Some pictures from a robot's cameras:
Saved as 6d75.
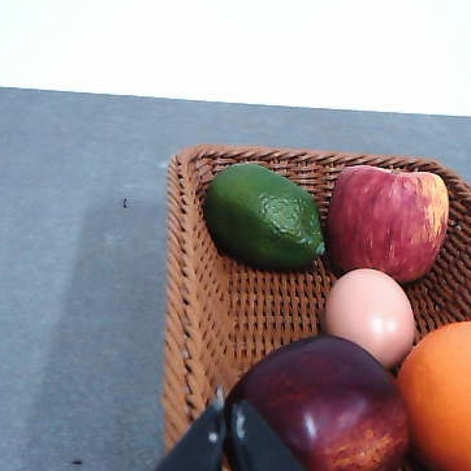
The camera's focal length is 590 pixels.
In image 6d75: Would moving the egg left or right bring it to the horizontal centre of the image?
left
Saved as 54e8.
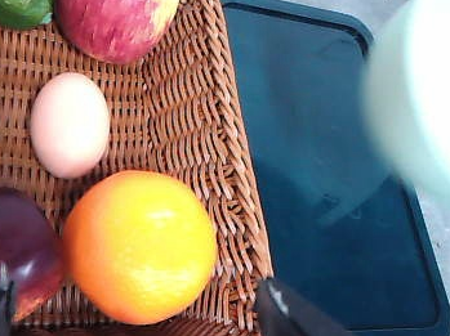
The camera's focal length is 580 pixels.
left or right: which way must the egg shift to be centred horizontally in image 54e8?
right
